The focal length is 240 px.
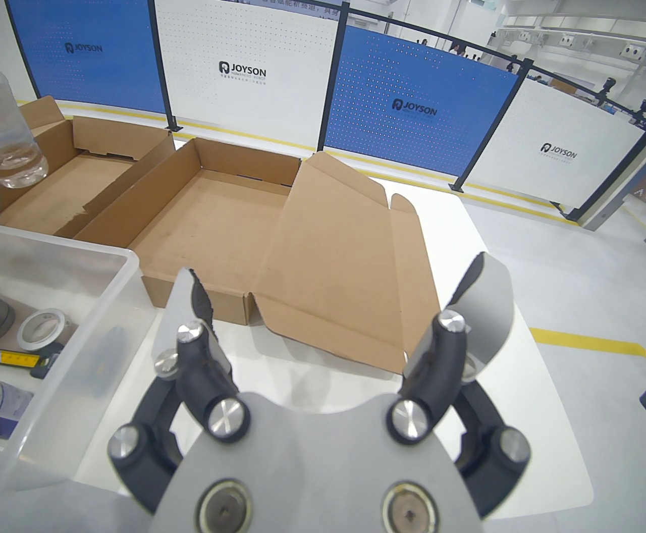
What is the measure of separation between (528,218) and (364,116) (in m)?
1.87

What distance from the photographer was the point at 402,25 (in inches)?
70.04

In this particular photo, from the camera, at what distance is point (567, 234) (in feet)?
7.24

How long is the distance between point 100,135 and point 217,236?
13.63 inches

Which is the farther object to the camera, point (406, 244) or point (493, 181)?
point (493, 181)

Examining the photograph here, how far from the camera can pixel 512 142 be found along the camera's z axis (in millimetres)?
2118

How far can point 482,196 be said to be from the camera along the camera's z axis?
242.2 centimetres

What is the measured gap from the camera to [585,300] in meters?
1.62

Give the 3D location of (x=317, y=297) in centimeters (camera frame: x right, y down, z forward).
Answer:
(-0.4, 4.9, 28.5)

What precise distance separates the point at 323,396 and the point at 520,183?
3.08 meters

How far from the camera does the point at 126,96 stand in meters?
2.19

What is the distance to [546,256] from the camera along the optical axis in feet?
6.24

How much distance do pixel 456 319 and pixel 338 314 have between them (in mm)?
216

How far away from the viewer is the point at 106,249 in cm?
22.0

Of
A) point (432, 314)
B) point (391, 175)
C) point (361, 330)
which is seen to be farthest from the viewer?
point (391, 175)

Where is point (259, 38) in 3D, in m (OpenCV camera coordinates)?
(-0.481, -1.712, 1.810)

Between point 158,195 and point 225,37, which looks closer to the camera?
point 158,195

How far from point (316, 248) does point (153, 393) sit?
0.876 feet

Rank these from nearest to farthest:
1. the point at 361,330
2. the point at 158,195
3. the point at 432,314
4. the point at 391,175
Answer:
the point at 361,330
the point at 432,314
the point at 158,195
the point at 391,175

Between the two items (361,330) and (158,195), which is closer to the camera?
(361,330)

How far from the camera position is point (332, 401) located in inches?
10.01

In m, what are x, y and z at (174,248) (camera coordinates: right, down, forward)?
(-0.215, -0.012, 0.350)
